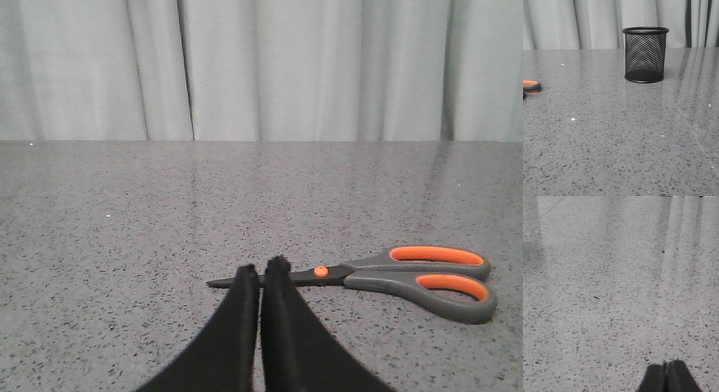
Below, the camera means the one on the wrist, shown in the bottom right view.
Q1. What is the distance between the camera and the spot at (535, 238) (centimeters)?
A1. 44.7 cm.

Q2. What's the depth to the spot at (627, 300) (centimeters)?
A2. 30.3 cm.

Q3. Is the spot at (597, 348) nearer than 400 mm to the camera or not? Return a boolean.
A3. True

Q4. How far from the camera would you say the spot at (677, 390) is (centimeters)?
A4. 9.1 cm.

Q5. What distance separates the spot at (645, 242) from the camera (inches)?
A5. 16.7 in.

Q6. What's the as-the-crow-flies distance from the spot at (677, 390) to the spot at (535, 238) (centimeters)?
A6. 38.7 cm.

